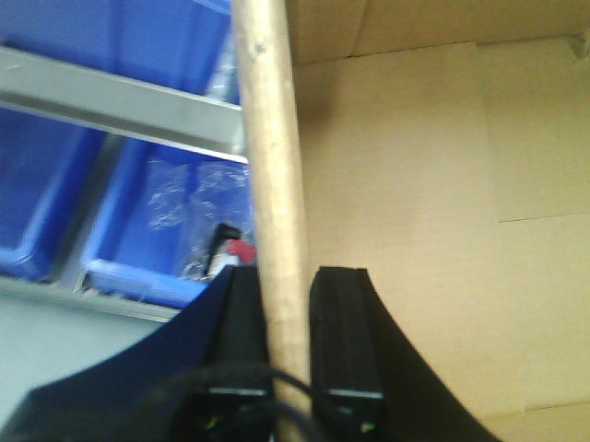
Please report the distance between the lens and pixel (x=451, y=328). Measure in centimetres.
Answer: 29.5 centimetres.
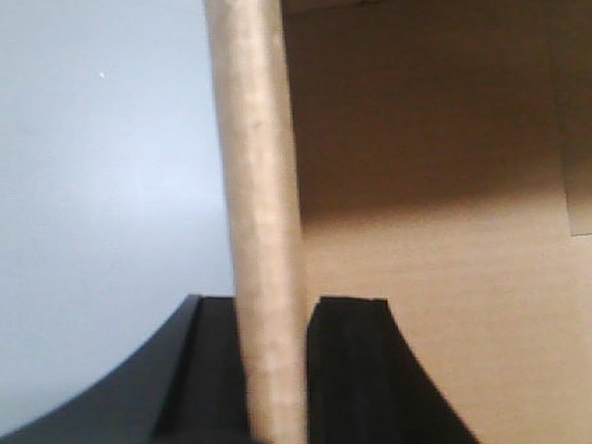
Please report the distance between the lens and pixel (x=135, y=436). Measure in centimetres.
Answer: 6.9 centimetres.
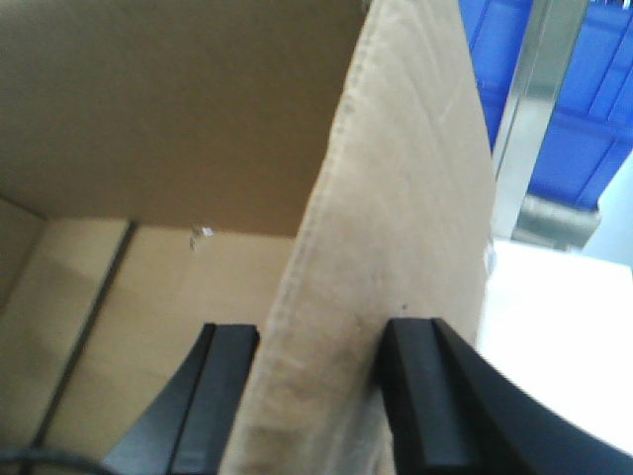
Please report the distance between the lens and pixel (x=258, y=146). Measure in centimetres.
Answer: 27.0 centimetres.
